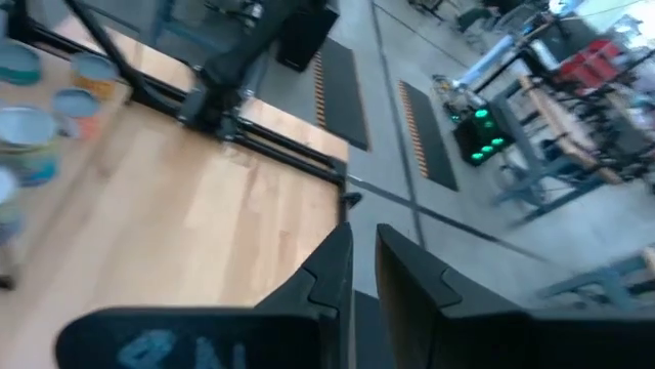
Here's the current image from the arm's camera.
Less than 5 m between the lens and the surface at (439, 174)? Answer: Yes.
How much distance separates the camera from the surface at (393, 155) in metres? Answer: ~2.85 m.
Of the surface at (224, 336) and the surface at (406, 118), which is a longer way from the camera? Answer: The surface at (406, 118).
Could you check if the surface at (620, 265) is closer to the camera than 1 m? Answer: No.
